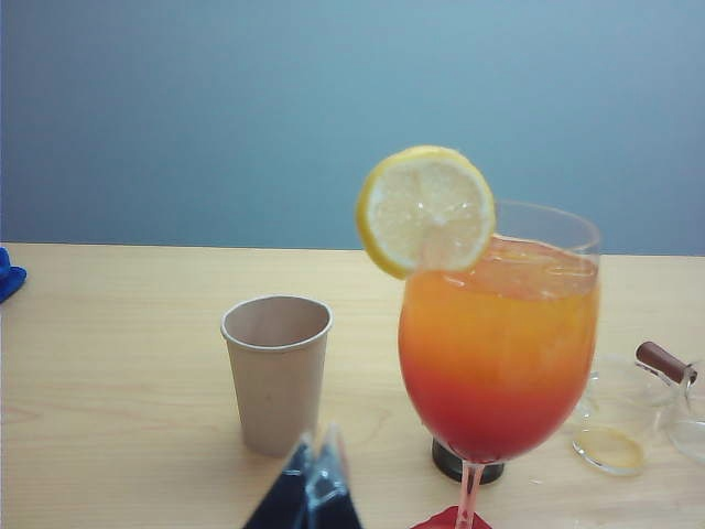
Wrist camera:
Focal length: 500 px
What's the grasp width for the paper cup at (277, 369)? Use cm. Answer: Maybe 6.4 cm.
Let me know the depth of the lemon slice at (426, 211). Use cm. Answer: That's 18.5 cm.
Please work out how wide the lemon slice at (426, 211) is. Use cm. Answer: I'd put it at 5.3 cm.
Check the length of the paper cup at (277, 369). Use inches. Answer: Estimated 4.4 in.
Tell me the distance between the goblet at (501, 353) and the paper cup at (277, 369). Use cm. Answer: Around 17.7 cm.
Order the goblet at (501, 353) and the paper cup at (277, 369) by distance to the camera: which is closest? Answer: the goblet
